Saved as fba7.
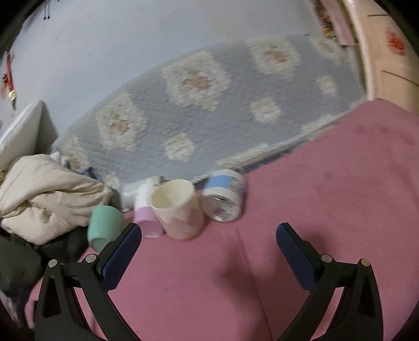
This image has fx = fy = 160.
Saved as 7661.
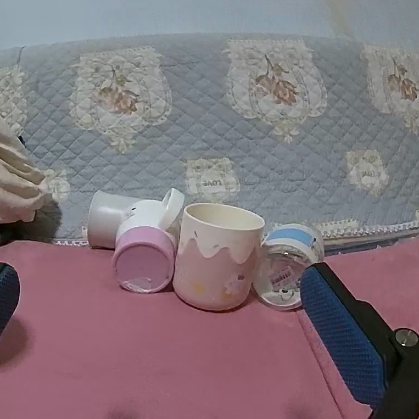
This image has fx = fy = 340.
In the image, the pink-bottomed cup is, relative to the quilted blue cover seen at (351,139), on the left.
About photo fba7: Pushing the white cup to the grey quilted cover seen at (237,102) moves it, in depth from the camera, farther
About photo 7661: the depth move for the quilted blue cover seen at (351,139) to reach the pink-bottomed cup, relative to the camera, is closer
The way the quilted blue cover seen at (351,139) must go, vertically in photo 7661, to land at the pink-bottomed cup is down.
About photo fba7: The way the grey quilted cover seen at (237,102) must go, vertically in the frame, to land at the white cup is down.
